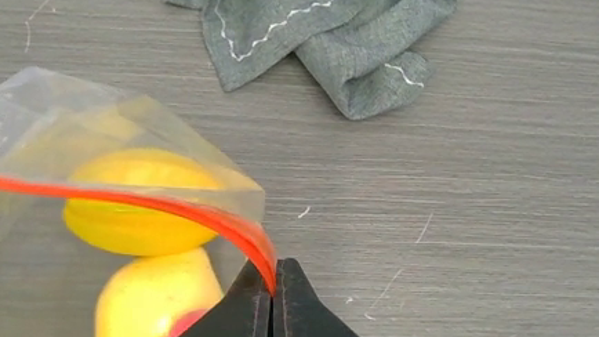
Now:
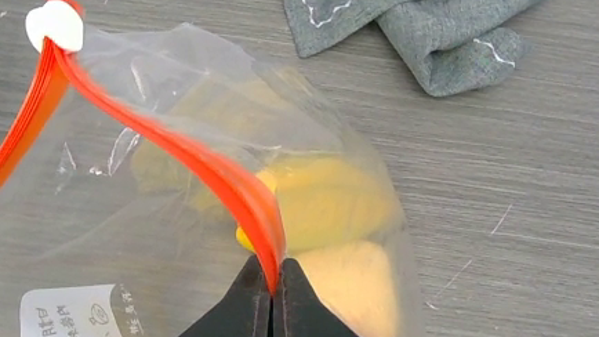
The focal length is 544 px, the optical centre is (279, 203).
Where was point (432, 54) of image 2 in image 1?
[348, 82]
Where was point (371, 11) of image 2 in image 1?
[288, 44]
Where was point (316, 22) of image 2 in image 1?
[237, 56]
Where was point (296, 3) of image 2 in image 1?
[216, 38]
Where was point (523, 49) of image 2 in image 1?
[429, 70]
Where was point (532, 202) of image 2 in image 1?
[449, 210]
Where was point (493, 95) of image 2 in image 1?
[407, 113]
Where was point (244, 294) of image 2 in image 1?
on the gripper
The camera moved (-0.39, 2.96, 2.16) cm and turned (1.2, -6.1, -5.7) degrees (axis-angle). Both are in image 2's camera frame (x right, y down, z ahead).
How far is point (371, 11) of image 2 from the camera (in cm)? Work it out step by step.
Match in image 1: (288, 44)
Lens distortion: small
With the camera's turn undone = (288, 44) rotated by (-1.2, 6.1, 5.7) degrees = (361, 59)
Shift in y = 59 - 11 = 48 px
Pixels from centre = 59 - 203 = -144 px
Depth = (focal length * move down - pixels from centre * move ahead) / shift = (544 * 2.96 - (-144) * 2.16) / 48 = (1610.24 - (-311.04)) / 48 = 1921.28 / 48 = 40.0 cm
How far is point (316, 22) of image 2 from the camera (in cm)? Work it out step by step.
Match in image 1: (237, 56)
Lens distortion: small
With the camera's turn undone = (237, 56) rotated by (-1.2, 6.1, 5.7) degrees = (309, 68)
Shift in y = 68 - 22 = 46 px
Pixels from centre = 68 - 203 = -135 px
Depth = (focal length * move down - pixels from centre * move ahead) / shift = (544 * 2.96 - (-135) * 2.16) / 46 = (1610.24 - (-291.6)) / 46 = 1901.84 / 46 = 41.3 cm
